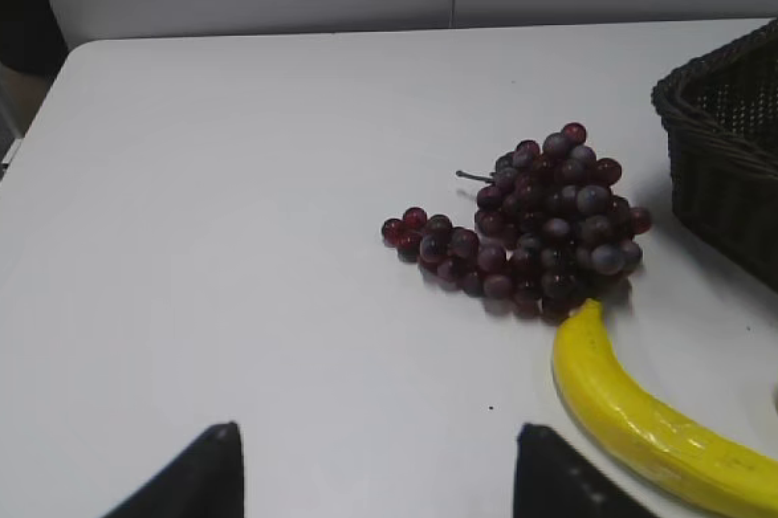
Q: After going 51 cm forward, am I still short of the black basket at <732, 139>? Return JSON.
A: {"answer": false}
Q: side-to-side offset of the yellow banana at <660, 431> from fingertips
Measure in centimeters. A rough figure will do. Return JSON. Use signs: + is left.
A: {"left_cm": -15}
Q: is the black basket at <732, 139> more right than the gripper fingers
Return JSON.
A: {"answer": true}
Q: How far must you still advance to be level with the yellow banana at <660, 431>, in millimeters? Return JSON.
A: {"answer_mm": 197}
